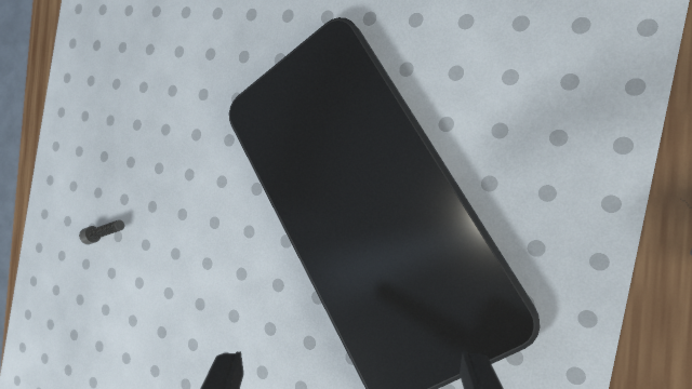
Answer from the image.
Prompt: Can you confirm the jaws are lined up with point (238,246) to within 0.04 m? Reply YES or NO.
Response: NO

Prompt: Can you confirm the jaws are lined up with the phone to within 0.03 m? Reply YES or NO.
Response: YES

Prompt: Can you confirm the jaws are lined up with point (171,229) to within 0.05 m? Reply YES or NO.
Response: NO

